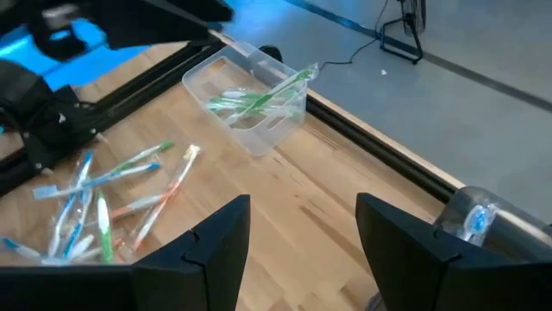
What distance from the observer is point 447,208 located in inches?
12.36

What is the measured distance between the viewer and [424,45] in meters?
1.82

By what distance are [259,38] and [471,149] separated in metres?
1.63

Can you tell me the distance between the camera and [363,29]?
2015 millimetres

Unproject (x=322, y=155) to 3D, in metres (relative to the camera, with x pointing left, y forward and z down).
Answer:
(-0.065, 0.447, 0.000)

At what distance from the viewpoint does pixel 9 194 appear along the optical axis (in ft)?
1.64

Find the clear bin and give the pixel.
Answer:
(250, 109)

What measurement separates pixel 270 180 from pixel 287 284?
15.3 centimetres

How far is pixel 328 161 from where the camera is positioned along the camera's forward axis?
43.8 cm

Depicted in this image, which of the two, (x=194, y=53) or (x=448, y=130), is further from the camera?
(x=448, y=130)

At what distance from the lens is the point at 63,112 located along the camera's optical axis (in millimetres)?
520

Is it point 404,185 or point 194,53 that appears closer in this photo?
point 404,185

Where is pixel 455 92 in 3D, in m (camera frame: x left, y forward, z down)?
(-0.987, 1.564, -0.351)

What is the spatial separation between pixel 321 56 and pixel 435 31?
2.608ft

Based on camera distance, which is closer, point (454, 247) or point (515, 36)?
point (454, 247)

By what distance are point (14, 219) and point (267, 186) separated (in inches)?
17.19

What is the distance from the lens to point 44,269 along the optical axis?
0.03 meters

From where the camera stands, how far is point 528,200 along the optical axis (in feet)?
3.88
